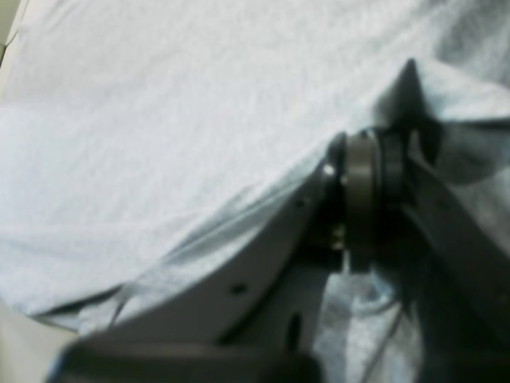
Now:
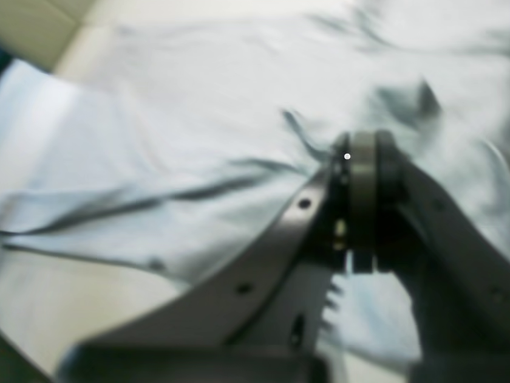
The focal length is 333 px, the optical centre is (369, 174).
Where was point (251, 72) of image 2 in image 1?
[123, 26]
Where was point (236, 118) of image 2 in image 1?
[114, 86]
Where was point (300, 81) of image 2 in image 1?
[166, 11]
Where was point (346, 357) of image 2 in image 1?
hidden
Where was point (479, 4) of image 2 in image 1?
out of view
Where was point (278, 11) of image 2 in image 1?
out of view
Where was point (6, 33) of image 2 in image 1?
out of view
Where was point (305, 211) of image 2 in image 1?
on the gripper
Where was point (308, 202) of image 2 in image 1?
on the gripper
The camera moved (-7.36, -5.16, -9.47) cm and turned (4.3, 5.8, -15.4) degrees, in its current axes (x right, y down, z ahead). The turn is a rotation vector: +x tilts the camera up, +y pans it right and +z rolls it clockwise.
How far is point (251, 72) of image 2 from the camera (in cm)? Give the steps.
Same point in image 1: (123, 26)
Lens distortion: small
With the camera's turn undone = (123, 26) rotated by (-4.3, -5.8, 15.4) degrees = (127, -21)
Shift in x = 127 - 251 = -124 px
Pixels from centre = 127 - 369 = -242 px
Depth = (focal length * move right - pixels from centre * move ahead) / shift = (333 * (-7.36) - (-242) * (-9.47)) / (-124) = (-2450.88 - 2291.74) / (-124) = -4742.62 / (-124) = 38.2 cm
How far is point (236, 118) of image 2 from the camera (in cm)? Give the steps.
Same point in image 1: (114, 86)
Lens distortion: small
With the camera's turn undone = (114, 86) rotated by (-4.3, -5.8, 15.4) degrees = (96, 34)
Shift in x = 96 - 236 = -140 px
Pixels from centre = 96 - 369 = -273 px
Depth = (focal length * move right - pixels from centre * move ahead) / shift = (333 * (-7.36) - (-273) * (-9.47)) / (-140) = (-2450.88 - 2585.31) / (-140) = -5036.19 / (-140) = 36.0 cm
